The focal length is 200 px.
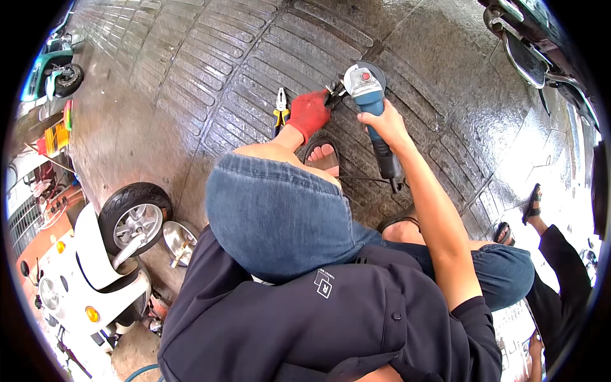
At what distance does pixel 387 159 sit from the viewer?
1.376 feet

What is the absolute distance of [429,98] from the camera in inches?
17.27

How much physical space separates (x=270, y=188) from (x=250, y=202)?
0.68 inches

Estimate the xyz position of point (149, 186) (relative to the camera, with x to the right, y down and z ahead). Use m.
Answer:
(-0.589, -0.013, 0.549)

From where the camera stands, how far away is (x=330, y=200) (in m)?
0.185

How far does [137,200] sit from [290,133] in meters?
0.611

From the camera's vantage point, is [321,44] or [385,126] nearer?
[385,126]

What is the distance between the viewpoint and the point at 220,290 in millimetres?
176

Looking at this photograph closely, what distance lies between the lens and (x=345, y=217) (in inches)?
8.19

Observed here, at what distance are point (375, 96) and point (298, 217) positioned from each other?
0.351m

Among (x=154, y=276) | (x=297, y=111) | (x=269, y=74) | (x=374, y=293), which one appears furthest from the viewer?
(x=154, y=276)

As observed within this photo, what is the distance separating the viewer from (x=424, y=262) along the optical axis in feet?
1.105

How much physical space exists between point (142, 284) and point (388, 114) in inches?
47.48

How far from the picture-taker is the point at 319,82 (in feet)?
1.572

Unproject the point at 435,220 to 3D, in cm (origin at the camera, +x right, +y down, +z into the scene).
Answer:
(22.5, 5.3, 29.0)

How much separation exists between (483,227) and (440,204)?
25.34 inches

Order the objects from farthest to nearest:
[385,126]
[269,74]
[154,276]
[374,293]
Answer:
1. [154,276]
2. [269,74]
3. [385,126]
4. [374,293]

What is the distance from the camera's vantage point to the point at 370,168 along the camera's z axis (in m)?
0.557

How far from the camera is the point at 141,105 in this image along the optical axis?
0.553m

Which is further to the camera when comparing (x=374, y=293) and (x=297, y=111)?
(x=297, y=111)

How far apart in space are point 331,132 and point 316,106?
0.450 feet

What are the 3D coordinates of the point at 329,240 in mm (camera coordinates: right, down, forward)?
(22, 51, 193)
